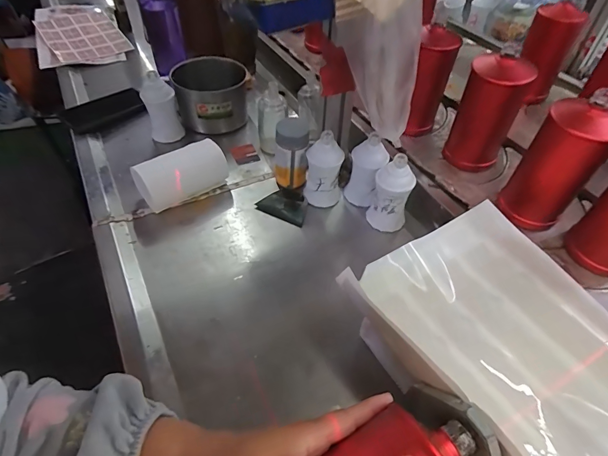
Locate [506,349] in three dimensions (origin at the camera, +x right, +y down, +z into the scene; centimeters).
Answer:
(21.8, 13.1, 38.9)

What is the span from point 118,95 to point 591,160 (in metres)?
0.829

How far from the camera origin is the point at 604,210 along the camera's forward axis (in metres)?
0.455

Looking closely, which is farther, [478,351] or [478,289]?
[478,289]

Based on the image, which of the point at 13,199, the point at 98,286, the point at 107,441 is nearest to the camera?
the point at 107,441

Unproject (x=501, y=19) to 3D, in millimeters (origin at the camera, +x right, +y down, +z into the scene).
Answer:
(570, -601, 1058)

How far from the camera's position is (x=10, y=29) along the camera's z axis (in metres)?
1.922

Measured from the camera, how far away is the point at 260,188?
24.41 inches

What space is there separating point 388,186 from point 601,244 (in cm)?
28.0

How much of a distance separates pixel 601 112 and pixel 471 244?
8.36 inches

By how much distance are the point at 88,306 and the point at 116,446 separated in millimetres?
1036

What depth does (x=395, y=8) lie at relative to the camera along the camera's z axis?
0.396m

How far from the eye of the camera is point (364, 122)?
0.726 m

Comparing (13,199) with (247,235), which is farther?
(13,199)

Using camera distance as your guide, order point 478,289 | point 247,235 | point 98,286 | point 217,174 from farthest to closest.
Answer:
point 98,286 > point 217,174 > point 247,235 > point 478,289

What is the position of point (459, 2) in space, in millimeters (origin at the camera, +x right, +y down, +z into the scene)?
(437, -632, 1030)

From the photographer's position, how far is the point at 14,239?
1222 mm

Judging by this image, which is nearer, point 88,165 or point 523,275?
point 523,275

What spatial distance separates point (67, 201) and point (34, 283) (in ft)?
1.435

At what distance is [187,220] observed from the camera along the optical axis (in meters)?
0.576

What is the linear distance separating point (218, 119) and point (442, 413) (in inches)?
23.61

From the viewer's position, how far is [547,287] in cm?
44.0

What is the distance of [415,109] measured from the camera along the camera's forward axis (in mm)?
649
